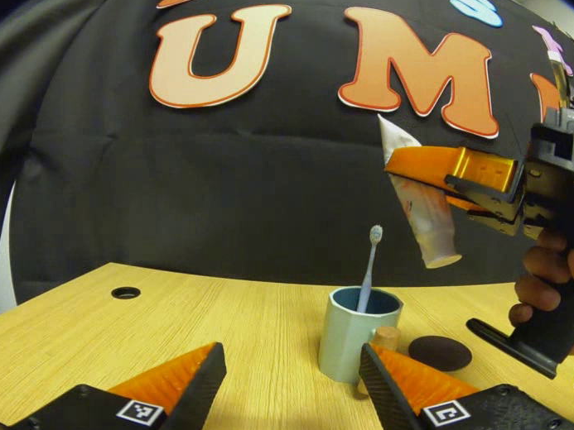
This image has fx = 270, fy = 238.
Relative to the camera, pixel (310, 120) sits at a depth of 473 millimetres.
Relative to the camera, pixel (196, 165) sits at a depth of 502 millimetres.
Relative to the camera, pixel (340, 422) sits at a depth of 177 millimetres.
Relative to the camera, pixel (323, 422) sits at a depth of 178 millimetres.
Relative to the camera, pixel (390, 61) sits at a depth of 426 millimetres.
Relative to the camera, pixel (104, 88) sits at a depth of 454 millimetres.
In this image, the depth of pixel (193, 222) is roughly 534 millimetres.
